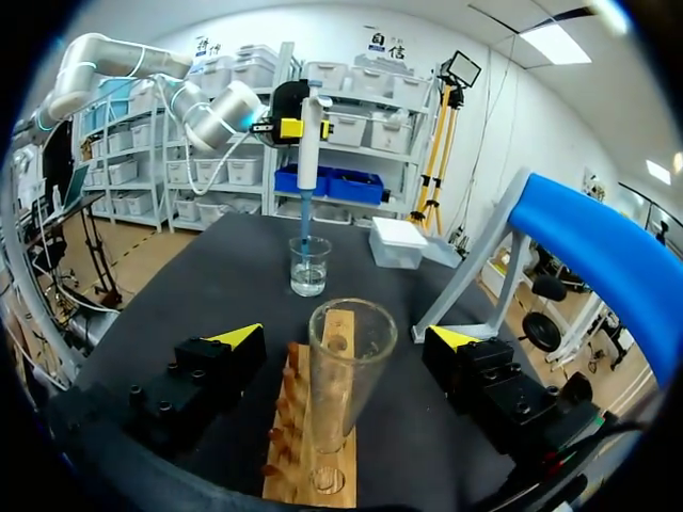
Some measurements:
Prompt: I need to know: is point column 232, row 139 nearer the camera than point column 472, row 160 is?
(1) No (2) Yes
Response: (2) Yes

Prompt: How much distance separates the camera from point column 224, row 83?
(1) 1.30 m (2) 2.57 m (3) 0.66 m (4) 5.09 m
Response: (1) 1.30 m

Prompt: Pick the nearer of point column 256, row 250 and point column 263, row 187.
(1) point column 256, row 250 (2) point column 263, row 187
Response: (1) point column 256, row 250

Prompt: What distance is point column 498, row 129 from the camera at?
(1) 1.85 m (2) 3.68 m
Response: (1) 1.85 m

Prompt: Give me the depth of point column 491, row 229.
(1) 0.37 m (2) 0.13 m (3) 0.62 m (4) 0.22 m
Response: (4) 0.22 m

